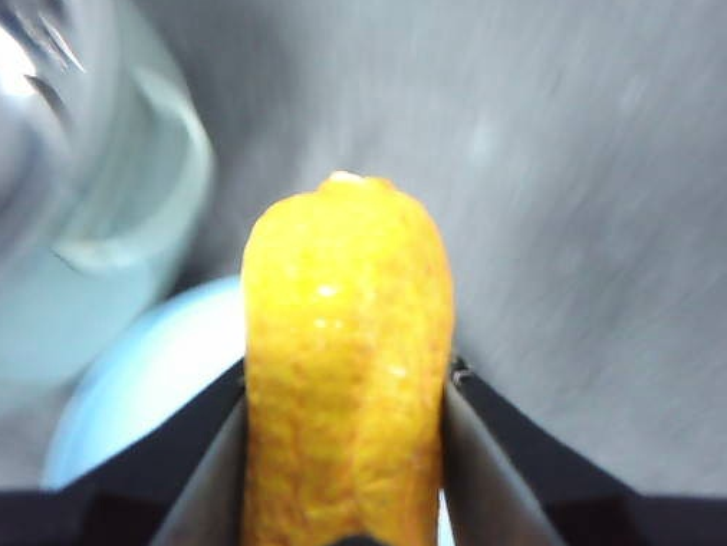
Input: In this image, which is closer: the corn seen at (344,378) or the plate seen at (150,390)?
Output: the corn
Input: Let me check the distance from the corn seen at (344,378) to the plate seen at (150,390). (in centimeters)
Output: 24.6cm
Input: Out of the surface at (348,219) and the surface at (477,128), which is closer in?
Output: the surface at (348,219)
Input: Which is at a greater distance from the camera, the surface at (150,352) or the surface at (427,428)?
Output: the surface at (150,352)
Input: i need the depth for the surface at (532,345)
(in centimeters)
Output: 32.5cm
